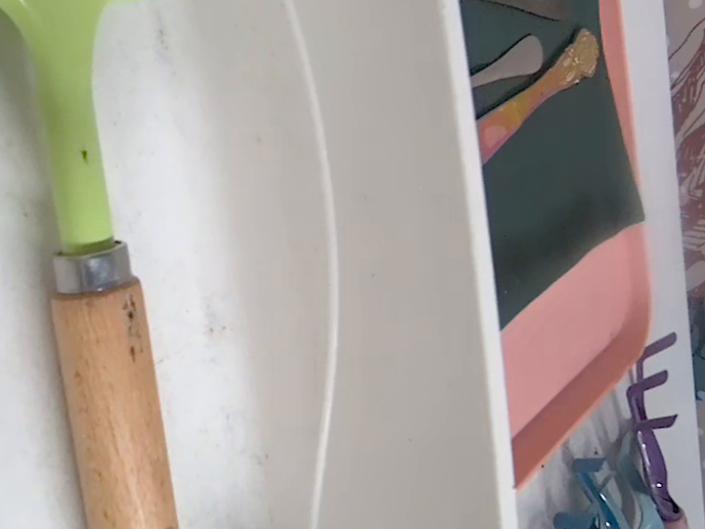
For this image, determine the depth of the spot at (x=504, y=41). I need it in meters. 0.359 m
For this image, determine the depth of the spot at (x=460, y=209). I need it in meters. 0.180 m
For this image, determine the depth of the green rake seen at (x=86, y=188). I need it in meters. 0.154 m
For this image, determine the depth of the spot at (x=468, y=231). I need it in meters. 0.181 m
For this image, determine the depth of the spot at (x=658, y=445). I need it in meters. 0.514 m
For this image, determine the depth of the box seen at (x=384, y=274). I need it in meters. 0.195 m
